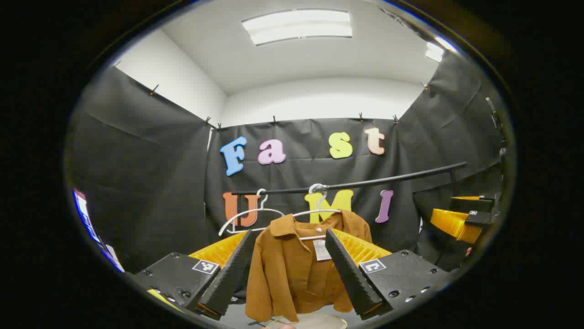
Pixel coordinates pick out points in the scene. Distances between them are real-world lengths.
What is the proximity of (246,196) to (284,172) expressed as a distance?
1.099 ft

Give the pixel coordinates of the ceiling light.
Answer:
(297, 26)

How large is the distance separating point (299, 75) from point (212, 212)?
2.468 m

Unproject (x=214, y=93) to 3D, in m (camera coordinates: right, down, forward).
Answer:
(-1.496, -1.567, 2.110)

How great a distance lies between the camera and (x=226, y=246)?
0.095m

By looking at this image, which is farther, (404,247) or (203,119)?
(203,119)

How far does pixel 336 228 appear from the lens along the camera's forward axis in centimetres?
39.7

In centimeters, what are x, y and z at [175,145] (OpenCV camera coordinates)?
(-90.2, -18.5, 82.6)

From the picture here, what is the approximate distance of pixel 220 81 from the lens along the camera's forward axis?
6.794 feet

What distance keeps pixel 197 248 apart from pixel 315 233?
91.5 centimetres

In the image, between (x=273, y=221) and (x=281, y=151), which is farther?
(x=281, y=151)

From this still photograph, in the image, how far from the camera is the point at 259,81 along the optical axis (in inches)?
84.52

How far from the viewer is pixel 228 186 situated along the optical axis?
104.4cm

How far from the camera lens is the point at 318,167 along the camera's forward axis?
1.013 metres

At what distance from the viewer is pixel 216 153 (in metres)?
1.148

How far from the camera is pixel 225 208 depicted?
0.969m

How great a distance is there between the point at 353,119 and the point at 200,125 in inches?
53.45

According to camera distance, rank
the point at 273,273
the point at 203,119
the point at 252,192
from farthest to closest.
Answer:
the point at 203,119 > the point at 252,192 > the point at 273,273
